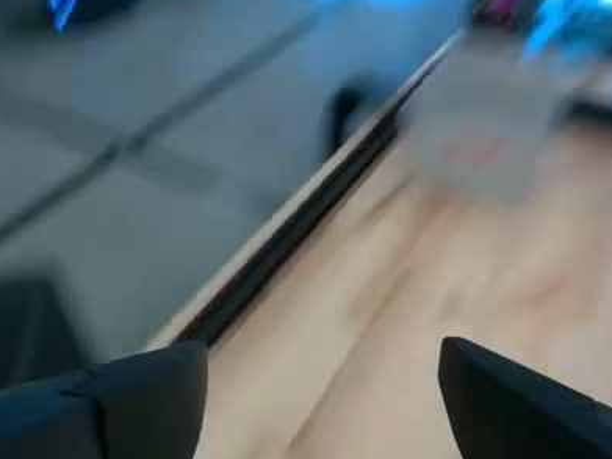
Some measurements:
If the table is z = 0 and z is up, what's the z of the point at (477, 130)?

Its height is 7.2 cm.

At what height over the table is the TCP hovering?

The drop is 24.8 cm.

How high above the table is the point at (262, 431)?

Its height is 0.0 cm.

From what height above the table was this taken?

It's 34.1 cm up.

